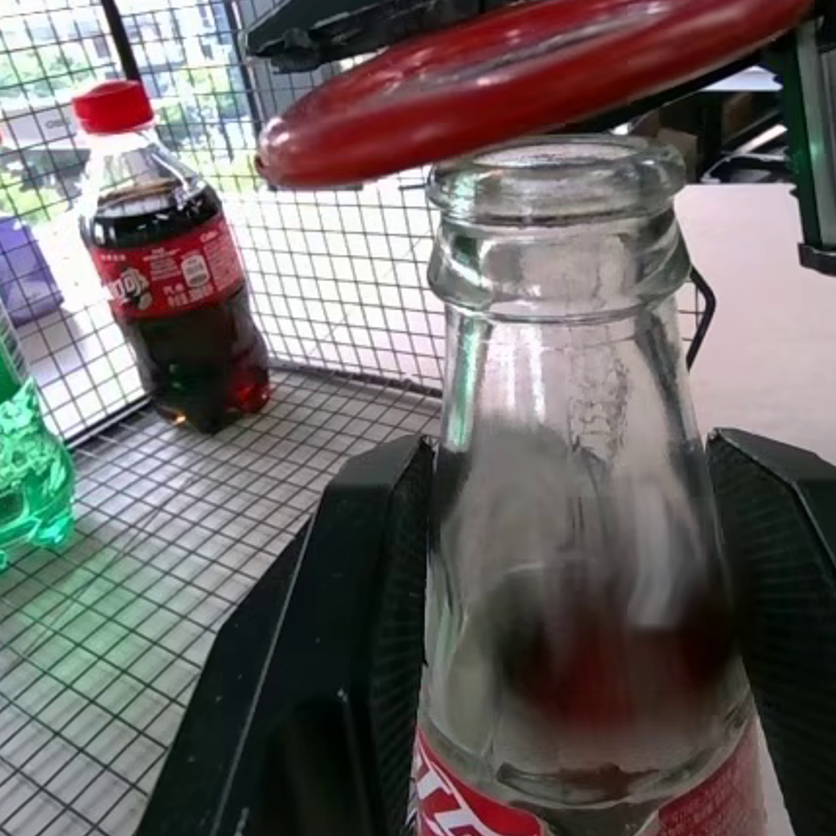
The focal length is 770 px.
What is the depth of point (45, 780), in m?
0.217
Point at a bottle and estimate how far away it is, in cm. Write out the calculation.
Position in the image: (158, 238)
Endpoints: (98, 87), (232, 421)
Span in the image = √((232 − 98)² + (421 − 87)²) = 360 px
Physical span ≈ 15.2 cm
Depth = focal length × physical span / span in the image = 770 × 15.2 / 360 = 32.5 cm
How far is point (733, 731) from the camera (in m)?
0.090
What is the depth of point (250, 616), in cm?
6.7
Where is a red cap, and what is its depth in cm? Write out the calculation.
Position in the image: (115, 106)
Endpoints: (79, 119), (147, 96)
Span in the image = √((147 − 79)² + (119 − 96)²) = 72 px
Physical span ≈ 2.8 cm
Depth = focal length × physical span / span in the image = 770 × 2.8 / 72 = 29.9 cm
